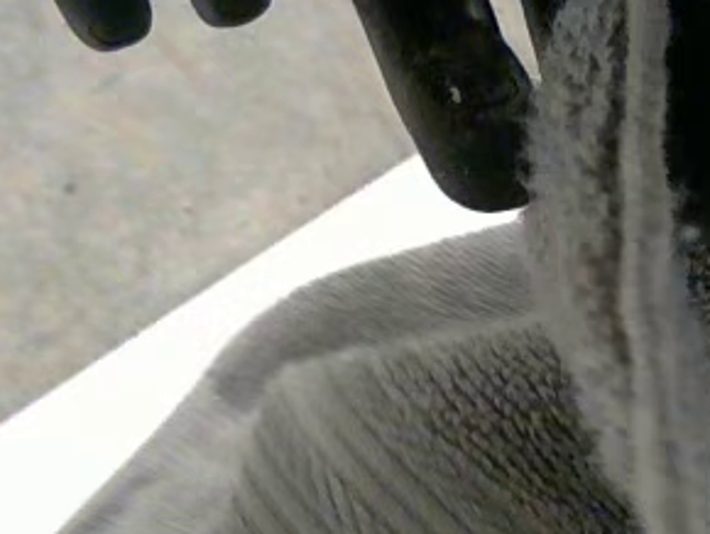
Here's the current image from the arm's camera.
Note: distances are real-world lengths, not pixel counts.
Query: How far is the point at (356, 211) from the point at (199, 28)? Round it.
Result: 15 cm.
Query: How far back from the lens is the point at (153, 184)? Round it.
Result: 64 cm.
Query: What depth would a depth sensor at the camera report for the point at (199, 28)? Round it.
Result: 64 cm.
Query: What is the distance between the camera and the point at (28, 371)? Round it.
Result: 63 cm.
